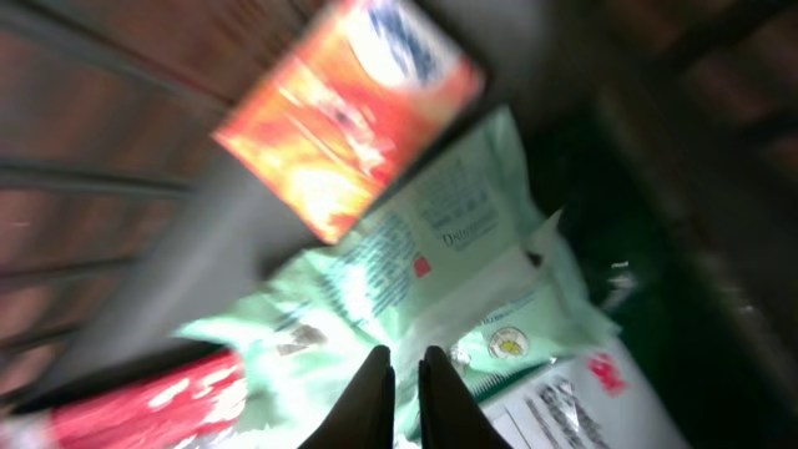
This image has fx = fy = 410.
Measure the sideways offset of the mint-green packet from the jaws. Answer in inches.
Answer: 0.4in right.
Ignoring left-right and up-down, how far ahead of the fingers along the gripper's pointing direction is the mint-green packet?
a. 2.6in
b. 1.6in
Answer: b.
